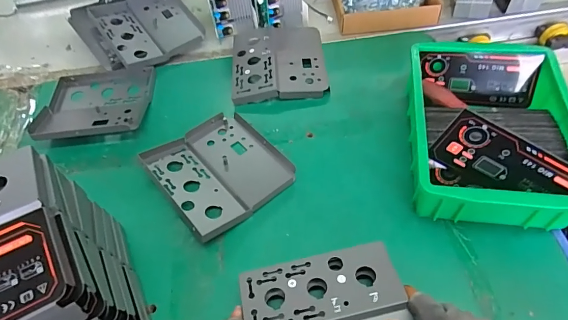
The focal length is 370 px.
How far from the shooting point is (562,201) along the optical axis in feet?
1.25

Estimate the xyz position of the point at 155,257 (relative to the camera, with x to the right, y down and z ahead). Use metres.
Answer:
(-0.149, 0.113, 0.434)

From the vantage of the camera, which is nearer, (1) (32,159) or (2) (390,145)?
(1) (32,159)

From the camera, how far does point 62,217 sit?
0.986ft

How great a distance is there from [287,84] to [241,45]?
12.7cm

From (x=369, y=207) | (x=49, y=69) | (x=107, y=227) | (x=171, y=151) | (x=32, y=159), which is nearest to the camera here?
(x=32, y=159)

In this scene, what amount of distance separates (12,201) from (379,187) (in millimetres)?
375

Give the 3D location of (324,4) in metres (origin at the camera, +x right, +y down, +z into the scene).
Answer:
(0.077, -0.297, 0.715)

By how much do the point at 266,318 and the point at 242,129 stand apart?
27.6 cm

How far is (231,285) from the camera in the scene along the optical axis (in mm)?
405

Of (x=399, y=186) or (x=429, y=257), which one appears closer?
(x=429, y=257)

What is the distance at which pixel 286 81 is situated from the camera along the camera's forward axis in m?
0.56

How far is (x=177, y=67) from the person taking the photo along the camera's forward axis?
624 millimetres

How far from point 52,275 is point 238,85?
38.0 centimetres

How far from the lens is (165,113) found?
572mm

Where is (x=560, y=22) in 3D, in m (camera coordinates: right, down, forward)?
(0.490, -0.243, 0.663)

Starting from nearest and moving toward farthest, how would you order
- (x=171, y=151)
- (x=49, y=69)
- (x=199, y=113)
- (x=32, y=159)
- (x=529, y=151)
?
(x=32, y=159), (x=529, y=151), (x=171, y=151), (x=199, y=113), (x=49, y=69)

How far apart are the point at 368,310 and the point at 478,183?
19.3 cm

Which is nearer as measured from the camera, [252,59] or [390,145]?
[390,145]

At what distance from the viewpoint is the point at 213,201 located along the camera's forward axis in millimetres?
467

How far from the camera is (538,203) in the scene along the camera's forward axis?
390mm

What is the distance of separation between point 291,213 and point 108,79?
1.316 feet

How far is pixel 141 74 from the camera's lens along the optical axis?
617mm
